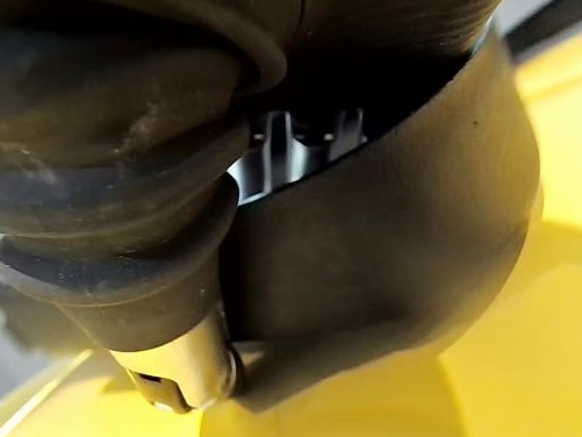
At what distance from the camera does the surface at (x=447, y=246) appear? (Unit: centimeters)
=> about 9.0 centimeters
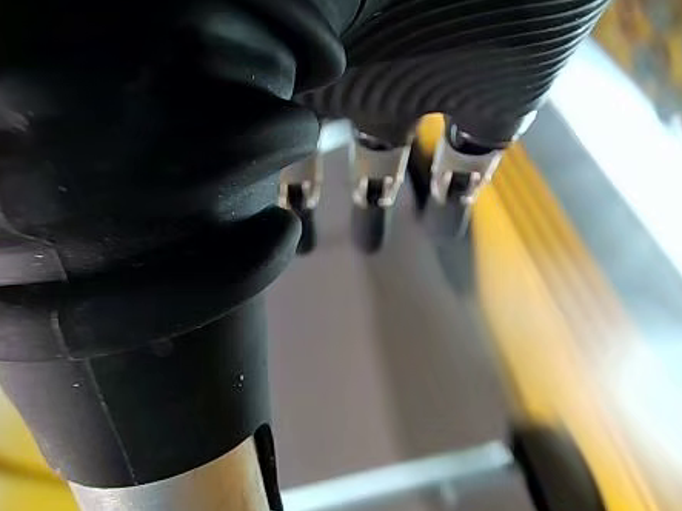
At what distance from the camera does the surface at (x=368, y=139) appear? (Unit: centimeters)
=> about 15.5 centimeters
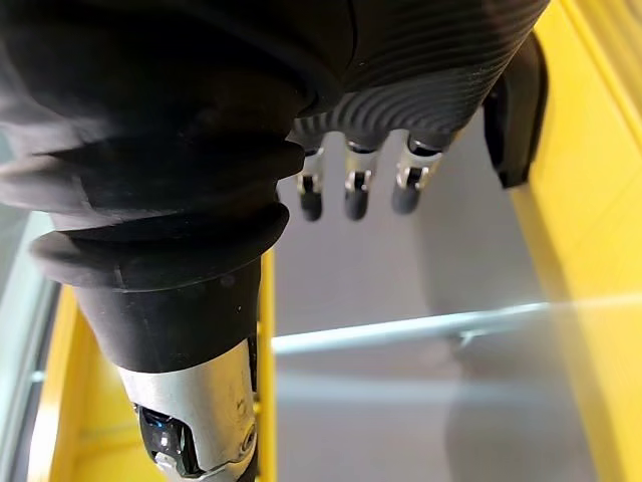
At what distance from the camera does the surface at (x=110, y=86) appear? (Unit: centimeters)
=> about 4.2 centimeters
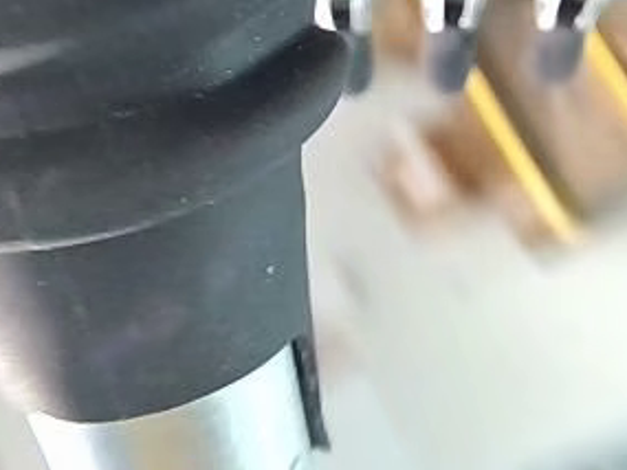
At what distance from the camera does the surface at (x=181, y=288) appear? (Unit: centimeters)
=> about 7.3 centimeters
